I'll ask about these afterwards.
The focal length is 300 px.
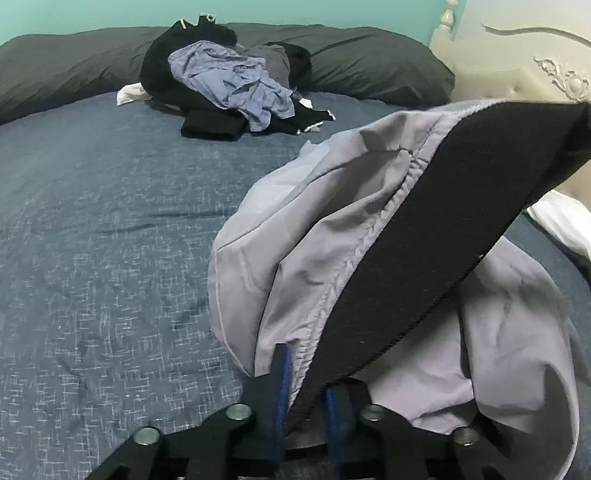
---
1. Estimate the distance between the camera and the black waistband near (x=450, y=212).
about 3.5 inches
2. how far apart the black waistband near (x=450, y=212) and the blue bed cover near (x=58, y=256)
about 14.8 inches
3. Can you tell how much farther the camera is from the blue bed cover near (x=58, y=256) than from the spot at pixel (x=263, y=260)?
about 5.6 inches
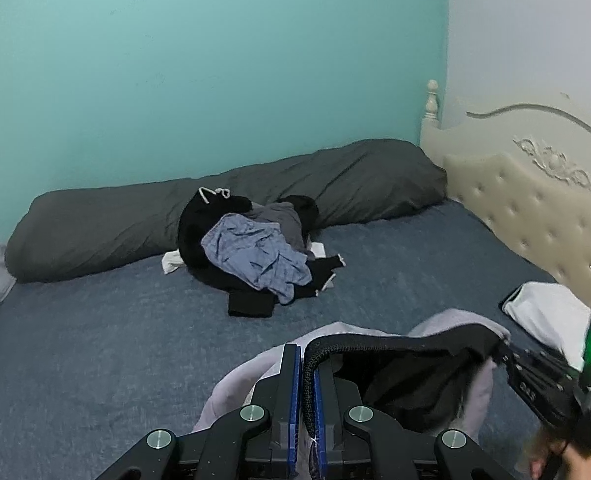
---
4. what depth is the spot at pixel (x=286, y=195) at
about 40.7 inches
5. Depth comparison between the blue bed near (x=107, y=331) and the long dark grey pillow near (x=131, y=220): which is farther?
the long dark grey pillow
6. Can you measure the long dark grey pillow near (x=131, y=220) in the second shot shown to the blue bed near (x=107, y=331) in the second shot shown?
about 15.0 inches
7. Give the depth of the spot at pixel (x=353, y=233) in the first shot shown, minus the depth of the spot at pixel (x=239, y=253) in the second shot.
-27.1 inches
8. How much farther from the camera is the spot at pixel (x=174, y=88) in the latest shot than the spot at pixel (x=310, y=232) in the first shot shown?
33.8 inches
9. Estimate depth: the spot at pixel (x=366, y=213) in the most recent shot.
about 43.6 inches
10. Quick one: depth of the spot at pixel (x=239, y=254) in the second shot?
about 31.3 inches
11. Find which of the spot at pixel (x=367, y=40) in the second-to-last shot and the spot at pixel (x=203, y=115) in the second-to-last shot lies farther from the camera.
the spot at pixel (x=367, y=40) in the second-to-last shot
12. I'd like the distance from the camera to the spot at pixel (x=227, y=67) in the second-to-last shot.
about 23.2 inches
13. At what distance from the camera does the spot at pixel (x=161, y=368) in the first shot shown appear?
about 8.8 inches
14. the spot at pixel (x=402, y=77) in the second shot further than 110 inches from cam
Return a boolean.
false
